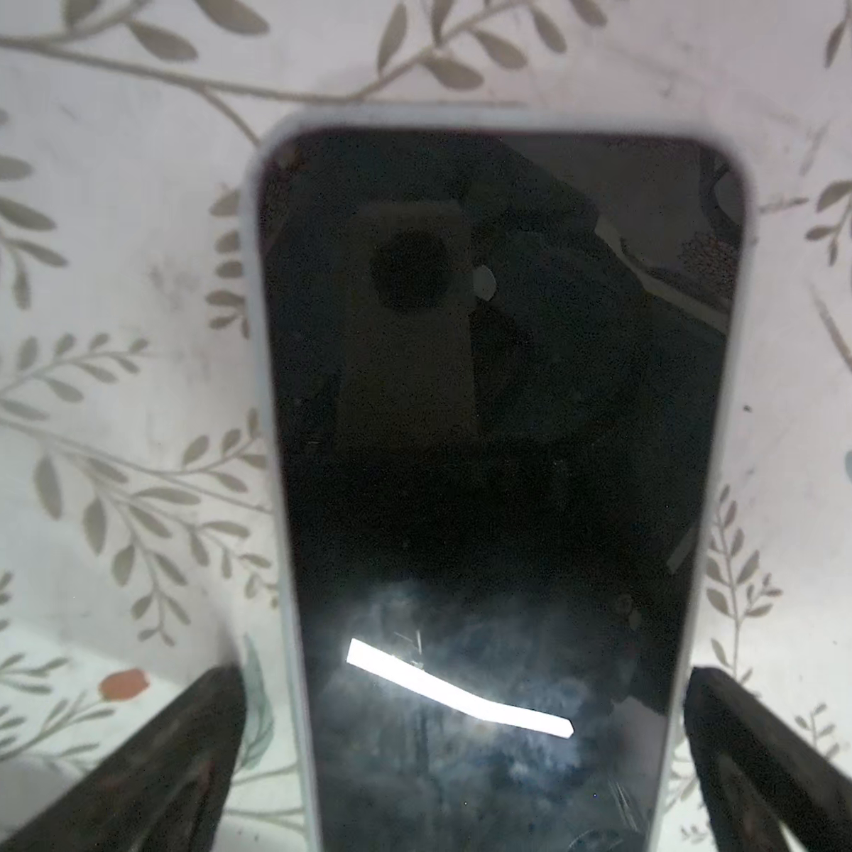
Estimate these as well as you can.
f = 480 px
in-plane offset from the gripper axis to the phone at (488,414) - 0.3 centimetres right / 5.2 centimetres up
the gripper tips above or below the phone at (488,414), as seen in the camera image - below
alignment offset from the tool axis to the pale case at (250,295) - 3.4 centimetres left / 7.1 centimetres up
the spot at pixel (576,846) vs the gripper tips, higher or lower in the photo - lower
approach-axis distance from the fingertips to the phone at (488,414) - 1.1 centimetres
